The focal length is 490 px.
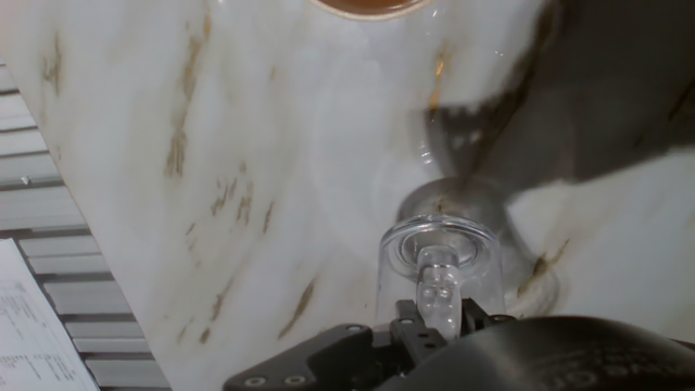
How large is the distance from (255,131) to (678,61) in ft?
0.826

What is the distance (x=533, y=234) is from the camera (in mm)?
330

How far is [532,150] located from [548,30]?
2.78 inches

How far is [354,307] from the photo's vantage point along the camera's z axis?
0.384m

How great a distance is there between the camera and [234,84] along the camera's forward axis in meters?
0.315

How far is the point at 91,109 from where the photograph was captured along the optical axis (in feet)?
1.116

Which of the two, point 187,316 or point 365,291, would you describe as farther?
point 187,316

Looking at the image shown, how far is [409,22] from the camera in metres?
0.281

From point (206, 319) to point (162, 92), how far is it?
19.4cm

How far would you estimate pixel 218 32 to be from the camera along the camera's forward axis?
0.987 feet

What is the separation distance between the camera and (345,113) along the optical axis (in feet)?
1.024

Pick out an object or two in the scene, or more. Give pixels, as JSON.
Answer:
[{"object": "handle", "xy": [441, 285]}]

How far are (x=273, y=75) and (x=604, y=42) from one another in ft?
0.630

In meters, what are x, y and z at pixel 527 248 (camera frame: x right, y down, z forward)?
(0.118, 0.035, 0.336)

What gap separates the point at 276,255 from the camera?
0.373m

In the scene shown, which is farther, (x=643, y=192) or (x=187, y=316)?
(x=187, y=316)

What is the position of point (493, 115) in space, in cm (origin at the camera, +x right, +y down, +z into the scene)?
(8.4, -5.0, 29.8)

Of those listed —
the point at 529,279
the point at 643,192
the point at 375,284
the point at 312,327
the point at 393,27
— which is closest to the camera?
the point at 393,27
